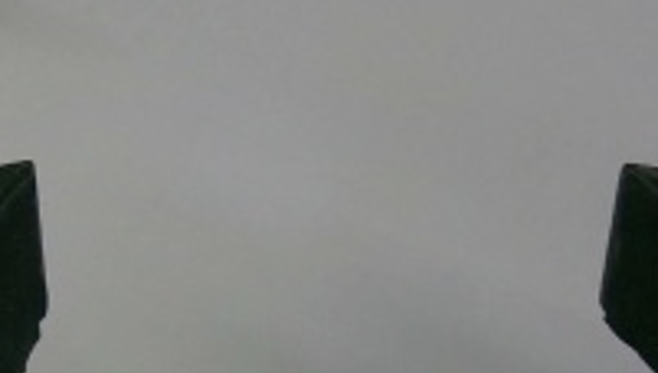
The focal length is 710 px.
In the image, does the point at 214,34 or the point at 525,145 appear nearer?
the point at 525,145

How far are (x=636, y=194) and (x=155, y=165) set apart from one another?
0.658 feet

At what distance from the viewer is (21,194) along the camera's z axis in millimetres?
83

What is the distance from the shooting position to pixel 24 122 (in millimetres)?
282

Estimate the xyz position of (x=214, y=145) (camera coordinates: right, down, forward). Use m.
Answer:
(-0.044, -0.016, 0.269)

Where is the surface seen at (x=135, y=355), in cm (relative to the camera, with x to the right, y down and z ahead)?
(-6.0, 5.2, 21.7)

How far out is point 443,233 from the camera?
240 millimetres

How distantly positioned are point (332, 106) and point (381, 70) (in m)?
0.03

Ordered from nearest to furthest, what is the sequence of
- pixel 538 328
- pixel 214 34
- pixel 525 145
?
pixel 538 328 < pixel 525 145 < pixel 214 34

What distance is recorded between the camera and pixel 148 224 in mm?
247

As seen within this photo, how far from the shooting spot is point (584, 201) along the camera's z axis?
0.24 m

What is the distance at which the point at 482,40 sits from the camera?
0.971 feet

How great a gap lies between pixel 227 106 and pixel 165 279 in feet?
0.26

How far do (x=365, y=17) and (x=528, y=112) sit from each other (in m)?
0.08

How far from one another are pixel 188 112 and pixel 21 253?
202 millimetres

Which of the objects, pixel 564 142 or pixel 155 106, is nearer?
pixel 564 142

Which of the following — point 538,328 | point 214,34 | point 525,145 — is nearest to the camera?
point 538,328

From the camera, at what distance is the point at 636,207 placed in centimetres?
9.4

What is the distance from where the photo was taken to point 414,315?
222mm

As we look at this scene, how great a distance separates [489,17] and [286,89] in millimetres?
93

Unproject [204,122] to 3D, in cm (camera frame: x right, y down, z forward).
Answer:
(-5.0, -2.5, 27.7)

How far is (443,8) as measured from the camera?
12.25 inches

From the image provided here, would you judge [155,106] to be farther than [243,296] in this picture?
Yes
